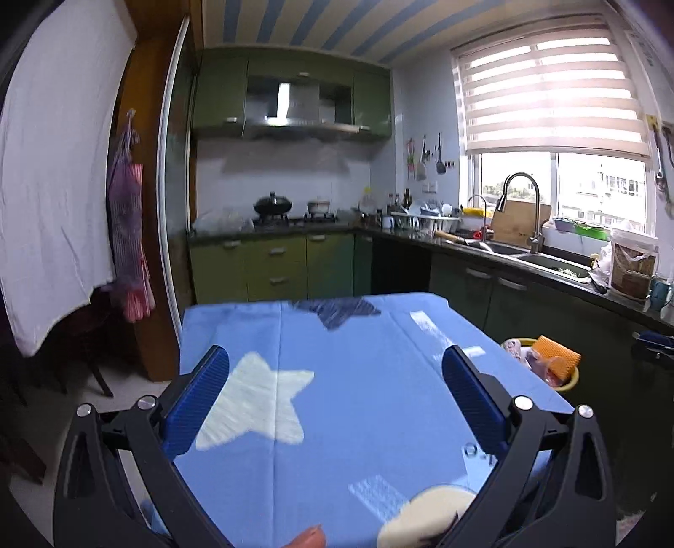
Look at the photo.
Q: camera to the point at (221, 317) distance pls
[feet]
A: The camera is 1.9 feet from the point at (221, 317).
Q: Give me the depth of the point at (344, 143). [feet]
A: 8.0 feet.
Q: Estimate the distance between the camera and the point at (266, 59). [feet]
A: Maybe 5.2 feet.
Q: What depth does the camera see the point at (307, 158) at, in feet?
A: 7.7 feet, roughly.
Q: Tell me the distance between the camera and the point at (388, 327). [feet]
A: It's about 1.9 feet away.
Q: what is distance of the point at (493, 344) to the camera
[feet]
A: I'd estimate 1.6 feet.
